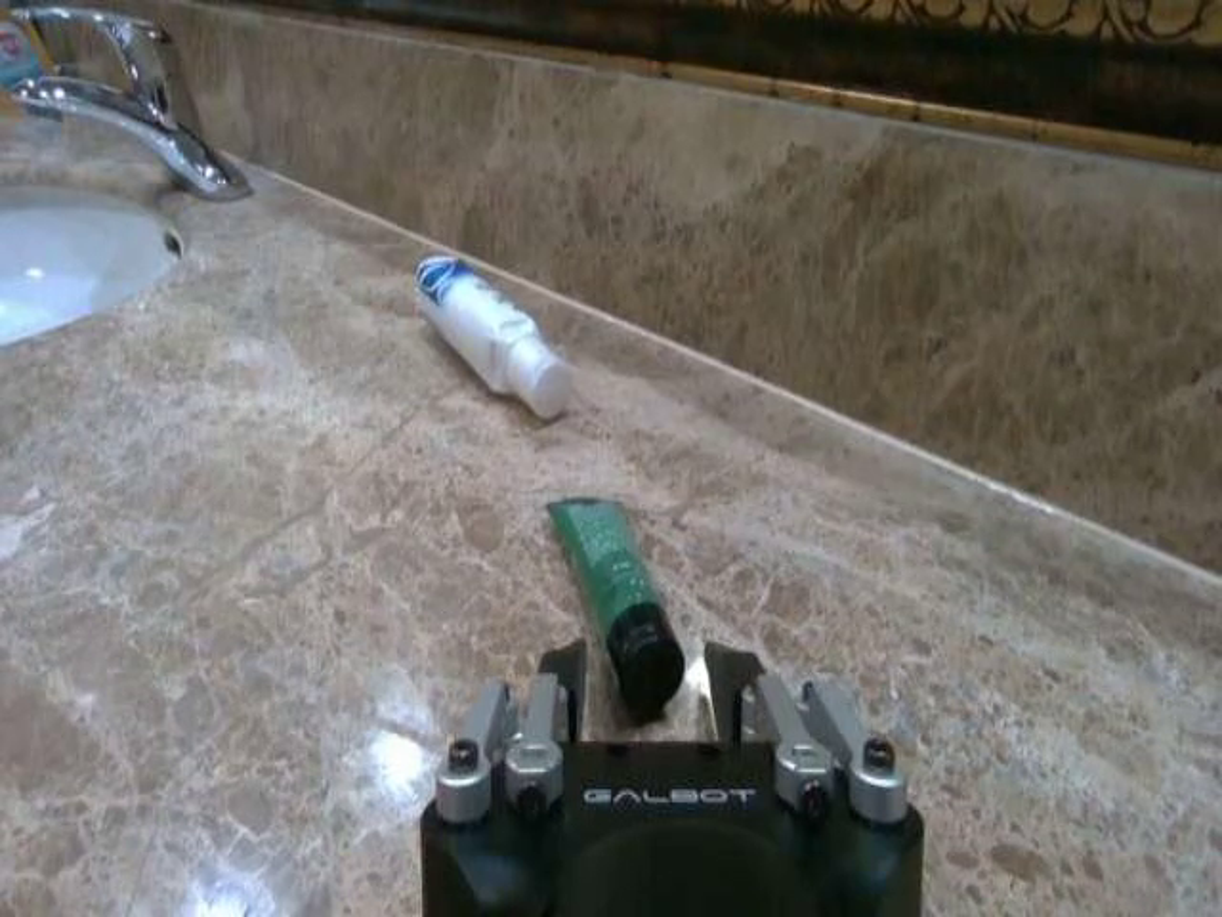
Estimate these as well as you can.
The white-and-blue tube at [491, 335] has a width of 4 cm.
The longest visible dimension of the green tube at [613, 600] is 8 cm.
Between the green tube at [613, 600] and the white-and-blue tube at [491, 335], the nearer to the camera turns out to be the green tube.
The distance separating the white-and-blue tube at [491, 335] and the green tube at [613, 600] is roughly 18 cm.
